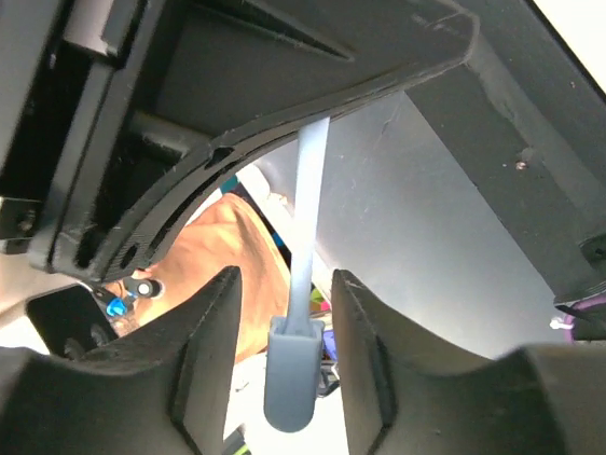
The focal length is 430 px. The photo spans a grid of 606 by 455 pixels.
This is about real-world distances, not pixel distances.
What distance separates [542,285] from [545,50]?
0.729ft

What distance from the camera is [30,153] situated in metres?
0.092

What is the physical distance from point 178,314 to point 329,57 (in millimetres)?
77

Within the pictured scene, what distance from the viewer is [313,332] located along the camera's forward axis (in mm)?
119

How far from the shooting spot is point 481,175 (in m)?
0.402

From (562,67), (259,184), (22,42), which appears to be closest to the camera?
(22,42)

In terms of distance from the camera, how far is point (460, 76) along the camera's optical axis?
364mm

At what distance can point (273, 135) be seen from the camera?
0.119 meters

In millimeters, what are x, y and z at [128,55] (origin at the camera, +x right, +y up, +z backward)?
(-40, 39, -95)

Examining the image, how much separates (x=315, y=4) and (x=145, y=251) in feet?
0.274

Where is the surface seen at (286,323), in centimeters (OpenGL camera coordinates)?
(-0.5, -2.7, -12.1)

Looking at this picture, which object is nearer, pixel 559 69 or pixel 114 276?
pixel 114 276

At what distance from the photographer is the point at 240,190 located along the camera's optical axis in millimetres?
1072

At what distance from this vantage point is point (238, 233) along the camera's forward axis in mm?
1024

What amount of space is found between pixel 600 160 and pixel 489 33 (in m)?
0.126

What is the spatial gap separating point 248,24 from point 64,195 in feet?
0.210

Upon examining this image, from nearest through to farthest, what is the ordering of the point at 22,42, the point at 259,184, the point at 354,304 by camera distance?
the point at 22,42 < the point at 354,304 < the point at 259,184

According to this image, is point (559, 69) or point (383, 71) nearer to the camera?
point (383, 71)

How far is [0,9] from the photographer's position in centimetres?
9.1

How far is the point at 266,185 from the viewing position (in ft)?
2.409

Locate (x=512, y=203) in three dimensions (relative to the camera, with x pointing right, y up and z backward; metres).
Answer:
(0.193, 0.022, -0.392)

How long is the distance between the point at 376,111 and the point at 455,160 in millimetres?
102

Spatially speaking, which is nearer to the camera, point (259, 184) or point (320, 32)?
point (320, 32)
